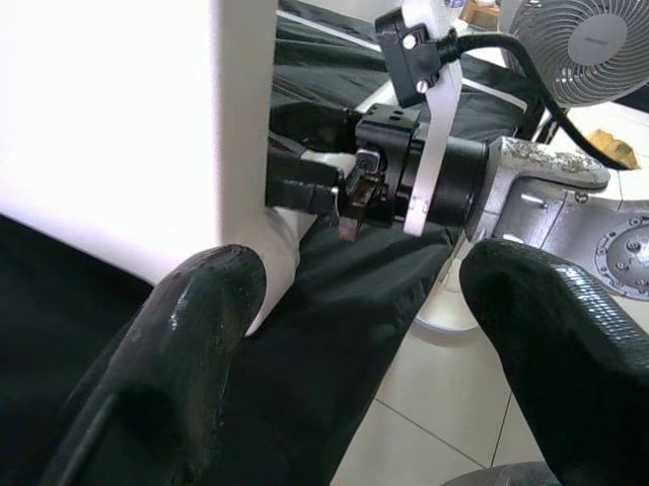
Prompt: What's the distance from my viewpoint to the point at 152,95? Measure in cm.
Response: 16.9

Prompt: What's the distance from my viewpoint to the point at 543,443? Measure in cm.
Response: 7.0

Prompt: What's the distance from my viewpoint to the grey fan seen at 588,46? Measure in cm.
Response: 65.9

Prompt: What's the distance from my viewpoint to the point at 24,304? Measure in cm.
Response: 23.4

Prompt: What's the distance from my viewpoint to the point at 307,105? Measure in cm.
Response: 23.5

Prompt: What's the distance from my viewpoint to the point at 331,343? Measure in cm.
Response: 24.1

